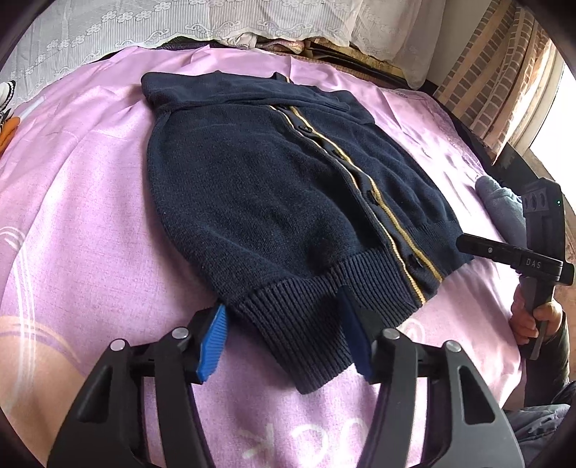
From this vantage point, how far off is the spot at (304, 308)? Answer in a sentence.
=> The spot at (304, 308) appears at a camera distance of 10.6 centimeters.
Which object has the greater depth, the spot at (412, 89) or the spot at (254, 422)? Answer in a sentence.
=> Between the spot at (254, 422) and the spot at (412, 89), the one that lies farther from the camera is the spot at (412, 89).
Is it the spot at (176, 346) or the spot at (155, 269) that's closer to the camera? Answer in a sentence.
=> Of the spot at (176, 346) and the spot at (155, 269), nearest the camera position is the spot at (176, 346).
Work out how far the spot at (191, 94) is from the camera's viewpoint. Answer in a sentence.
=> The depth at the spot at (191, 94) is 21.3 centimeters.
Find the distance between the spot at (203, 54) and the camera. Answer in a sentence.
=> The camera is separated from the spot at (203, 54) by 35.7 centimeters.
Length of the straight line joining the spot at (304, 308) and the spot at (176, 346)? Answer in a sentence.
=> Taking depth into account, the spot at (304, 308) and the spot at (176, 346) are 6.3 centimeters apart.
